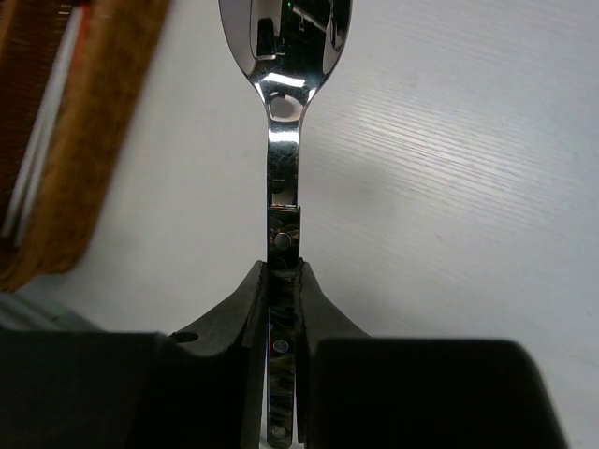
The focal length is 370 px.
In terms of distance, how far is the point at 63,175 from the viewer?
0.942ft

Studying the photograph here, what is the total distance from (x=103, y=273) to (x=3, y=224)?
11.9 centimetres

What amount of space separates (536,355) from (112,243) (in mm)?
357

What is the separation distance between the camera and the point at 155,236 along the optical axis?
32.9 centimetres

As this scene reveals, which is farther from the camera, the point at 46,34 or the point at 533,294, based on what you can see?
the point at 46,34

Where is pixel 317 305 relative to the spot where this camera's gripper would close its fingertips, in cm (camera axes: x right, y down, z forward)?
(1.1, 0.3, -5.2)

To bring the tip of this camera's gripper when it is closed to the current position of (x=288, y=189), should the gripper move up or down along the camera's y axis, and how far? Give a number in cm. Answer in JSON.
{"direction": "up", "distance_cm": 3.1}

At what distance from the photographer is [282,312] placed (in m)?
0.130

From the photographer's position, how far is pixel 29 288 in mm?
378

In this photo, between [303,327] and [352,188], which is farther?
[352,188]

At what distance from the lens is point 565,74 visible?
0.777 ft

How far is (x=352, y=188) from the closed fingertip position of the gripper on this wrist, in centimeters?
14.4

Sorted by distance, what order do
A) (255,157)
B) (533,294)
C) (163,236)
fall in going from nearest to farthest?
1. (533,294)
2. (255,157)
3. (163,236)

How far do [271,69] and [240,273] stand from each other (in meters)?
0.209

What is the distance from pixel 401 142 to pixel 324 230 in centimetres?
8.6

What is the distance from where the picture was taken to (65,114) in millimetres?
277

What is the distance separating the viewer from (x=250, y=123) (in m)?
0.301

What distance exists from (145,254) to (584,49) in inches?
14.41

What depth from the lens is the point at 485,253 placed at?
25.2 cm

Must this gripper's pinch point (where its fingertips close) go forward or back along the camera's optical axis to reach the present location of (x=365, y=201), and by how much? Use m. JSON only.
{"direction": "forward", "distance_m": 0.126}

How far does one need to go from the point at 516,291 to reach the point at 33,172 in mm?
428

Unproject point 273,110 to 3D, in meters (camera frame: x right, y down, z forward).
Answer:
(-0.009, -0.041, 0.125)

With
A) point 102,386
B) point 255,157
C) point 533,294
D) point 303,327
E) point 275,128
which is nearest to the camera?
point 102,386

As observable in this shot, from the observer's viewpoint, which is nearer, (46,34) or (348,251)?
(348,251)

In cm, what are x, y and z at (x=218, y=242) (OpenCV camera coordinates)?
(-6.9, 1.1, 31.1)

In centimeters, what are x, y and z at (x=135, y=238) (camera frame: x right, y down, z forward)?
(-15.1, 0.7, 33.5)

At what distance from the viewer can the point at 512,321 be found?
247mm
